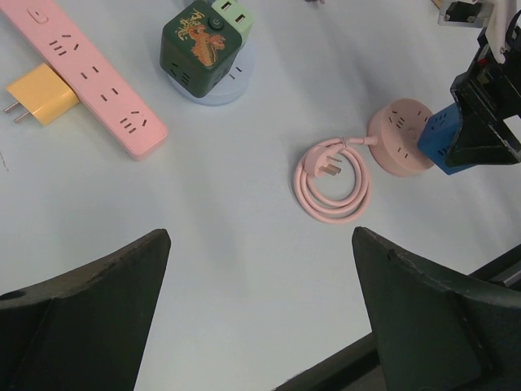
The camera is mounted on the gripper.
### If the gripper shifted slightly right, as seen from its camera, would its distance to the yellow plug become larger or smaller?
larger

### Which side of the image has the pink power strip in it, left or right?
left

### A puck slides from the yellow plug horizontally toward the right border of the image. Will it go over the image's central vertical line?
yes

